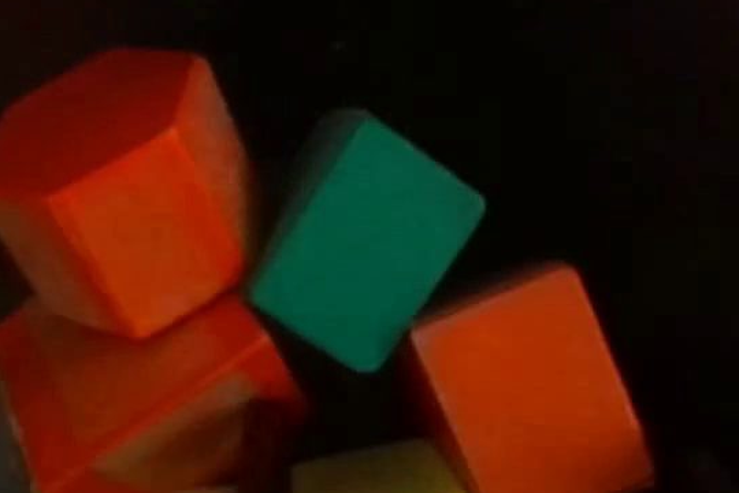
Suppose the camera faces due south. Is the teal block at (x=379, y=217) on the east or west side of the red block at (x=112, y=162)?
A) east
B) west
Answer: B
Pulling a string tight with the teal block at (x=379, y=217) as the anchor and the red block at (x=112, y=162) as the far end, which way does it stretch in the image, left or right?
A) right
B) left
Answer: B
